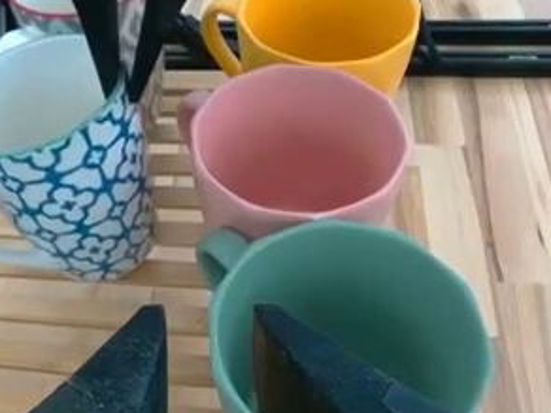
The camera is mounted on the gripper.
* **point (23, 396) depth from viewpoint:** 27.7 cm
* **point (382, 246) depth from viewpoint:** 23.0 cm
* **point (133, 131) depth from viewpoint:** 26.2 cm
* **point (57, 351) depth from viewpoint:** 29.4 cm
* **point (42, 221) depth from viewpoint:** 25.8 cm
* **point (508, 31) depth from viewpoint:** 72.9 cm
